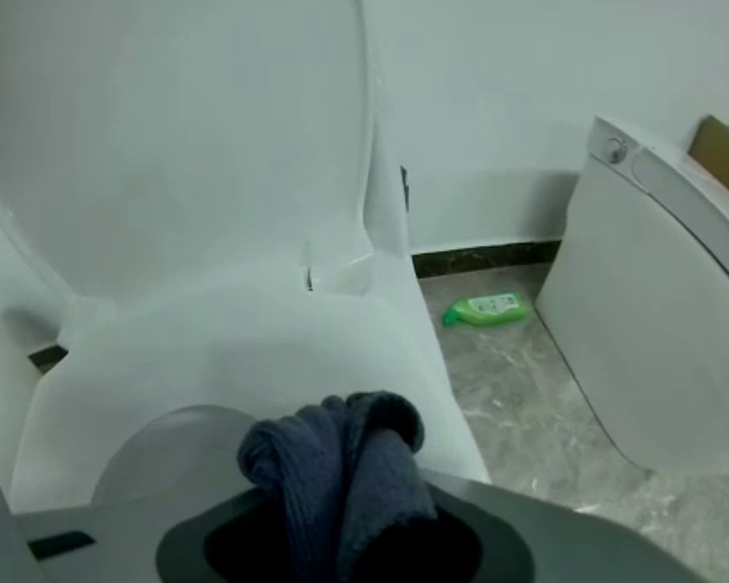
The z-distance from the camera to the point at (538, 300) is 0.66 meters.
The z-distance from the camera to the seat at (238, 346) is 0.16 meters.
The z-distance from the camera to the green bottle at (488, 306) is 0.65 meters.
